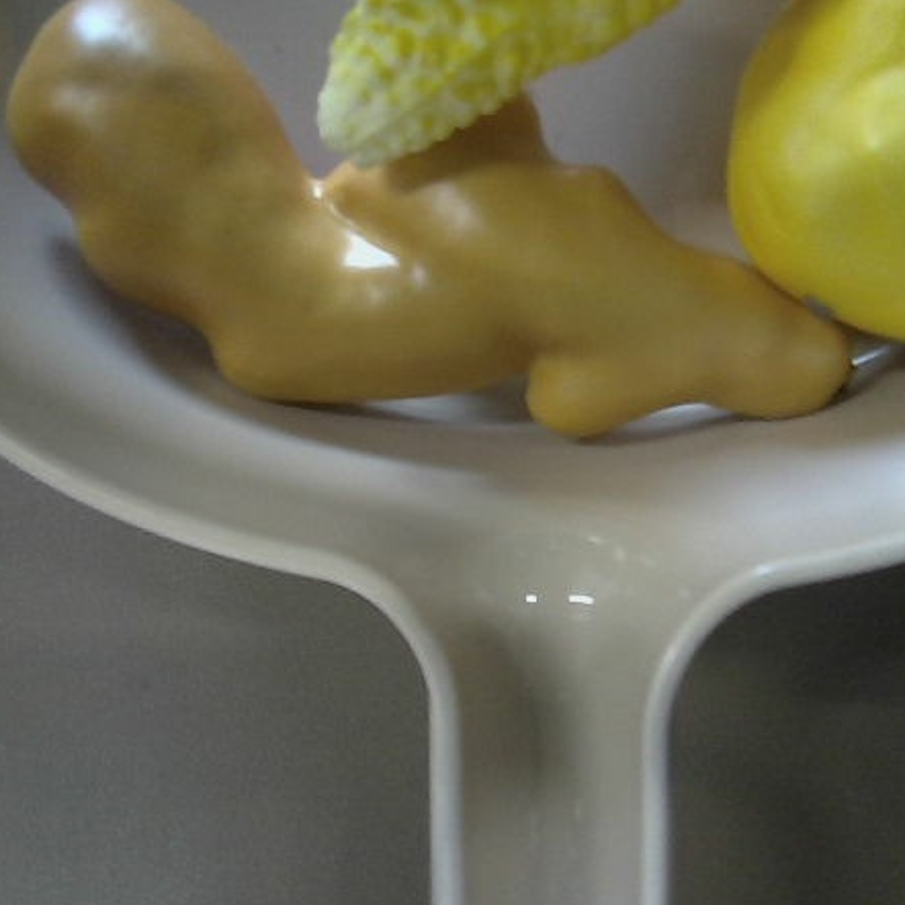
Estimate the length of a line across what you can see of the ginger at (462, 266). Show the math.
Actual span ≈ 12.8 cm
Opposite edges: (12, 139), (847, 376)
Apparent span = √((847 - 12)² + (376 - 139)²) = 868 px
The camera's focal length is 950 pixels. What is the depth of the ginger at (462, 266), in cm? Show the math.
Depth = focal length · actual span / apparent span = 950 · 12.8 / 868 = 14.0 cm
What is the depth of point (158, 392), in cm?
15.1
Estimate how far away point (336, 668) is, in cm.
18.9
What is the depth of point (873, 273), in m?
0.123
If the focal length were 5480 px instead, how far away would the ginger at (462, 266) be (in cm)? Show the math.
Depth = focal length · actual span / apparent span = 5480 · 12.8 / 868 = 80.8 cm
